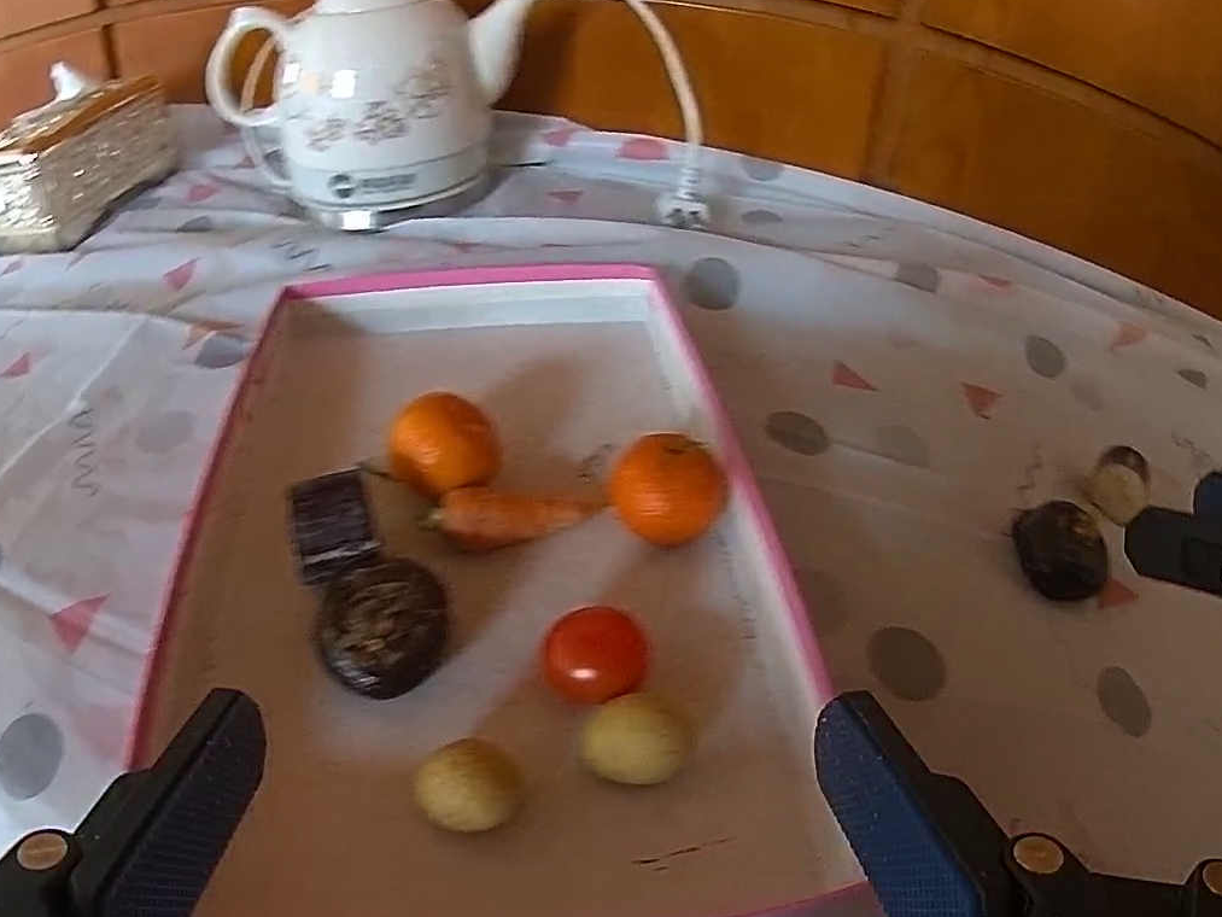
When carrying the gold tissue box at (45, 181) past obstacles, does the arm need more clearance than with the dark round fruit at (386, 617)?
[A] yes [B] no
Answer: A
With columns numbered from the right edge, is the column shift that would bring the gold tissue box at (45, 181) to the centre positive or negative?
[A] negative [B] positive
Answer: A
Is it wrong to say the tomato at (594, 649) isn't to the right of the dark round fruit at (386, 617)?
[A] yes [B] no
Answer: A
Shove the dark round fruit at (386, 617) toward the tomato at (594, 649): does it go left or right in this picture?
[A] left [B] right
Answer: B
